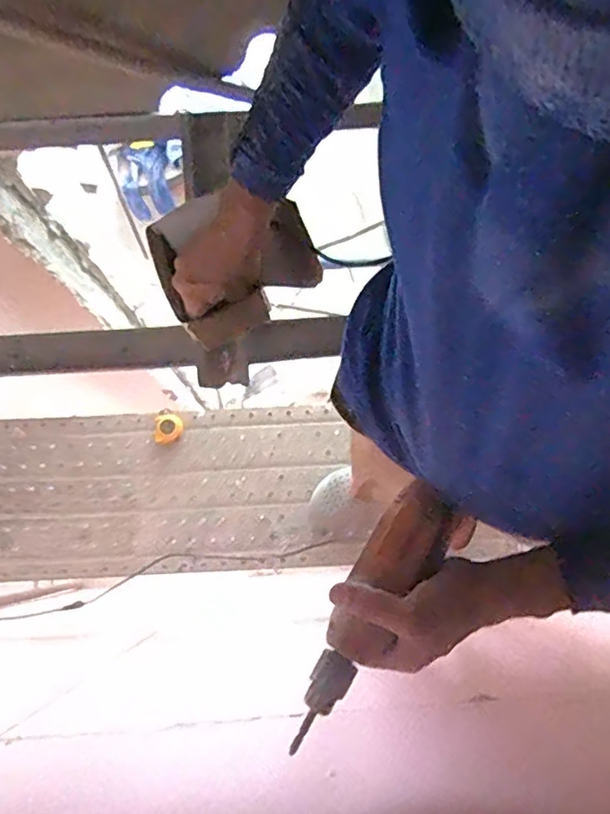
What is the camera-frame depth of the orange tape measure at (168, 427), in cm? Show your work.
Edge pixels: (168, 413), (168, 444)
True size parallel to the image plane ≈ 8.5 cm
Size in the image = 444 - 413 = 31 px
Focal length ≈ 590 px
Depth = focal length * true size / size in the image = 590 * 8.5 / 31 = 161.8 cm
